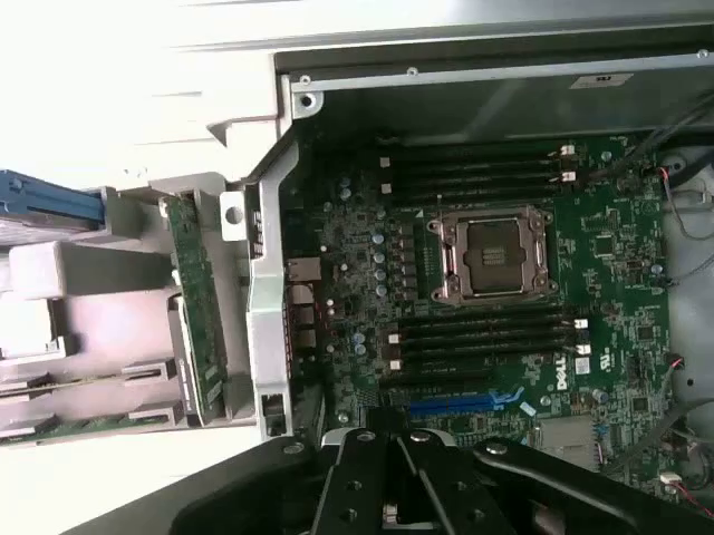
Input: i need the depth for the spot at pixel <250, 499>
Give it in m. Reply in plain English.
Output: About 0.088 meters.
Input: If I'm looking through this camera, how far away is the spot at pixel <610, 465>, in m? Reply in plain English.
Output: 0.353 meters, roughly.
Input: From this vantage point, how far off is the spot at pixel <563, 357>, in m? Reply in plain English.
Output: The camera is 0.357 meters from the spot at pixel <563, 357>.
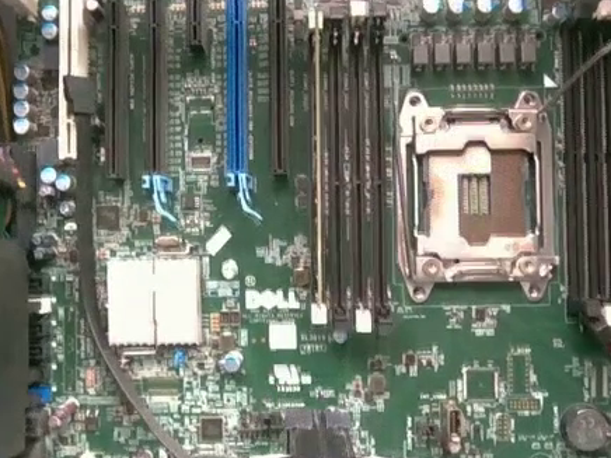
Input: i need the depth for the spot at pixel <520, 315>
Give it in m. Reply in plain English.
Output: About 0.272 meters.
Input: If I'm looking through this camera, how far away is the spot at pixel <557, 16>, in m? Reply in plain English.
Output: 0.276 meters, roughly.
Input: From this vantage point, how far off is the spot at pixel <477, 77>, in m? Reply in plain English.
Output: The camera is 0.280 meters from the spot at pixel <477, 77>.
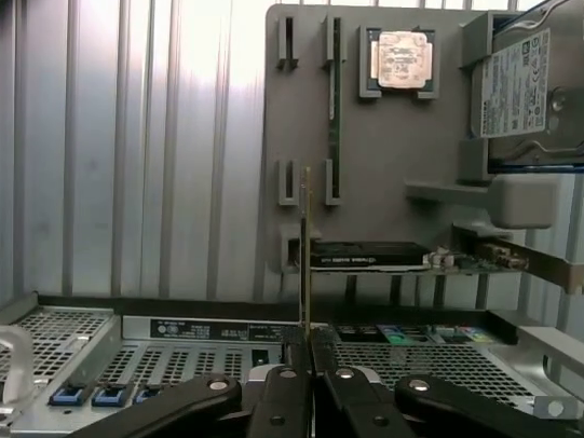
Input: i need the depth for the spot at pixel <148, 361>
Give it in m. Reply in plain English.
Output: About 0.300 meters.
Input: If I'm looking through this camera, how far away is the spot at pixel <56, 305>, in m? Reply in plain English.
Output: 0.339 meters, roughly.
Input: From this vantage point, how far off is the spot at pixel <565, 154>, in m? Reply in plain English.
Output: The camera is 0.249 meters from the spot at pixel <565, 154>.
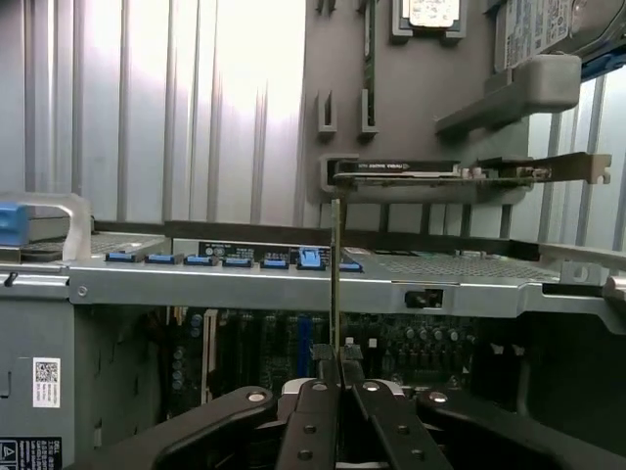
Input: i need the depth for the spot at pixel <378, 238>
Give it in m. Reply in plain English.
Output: About 0.350 meters.
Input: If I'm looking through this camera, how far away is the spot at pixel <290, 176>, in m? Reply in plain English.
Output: 0.348 meters, roughly.
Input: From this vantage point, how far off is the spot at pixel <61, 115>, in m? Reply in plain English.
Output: The camera is 0.328 meters from the spot at pixel <61, 115>.
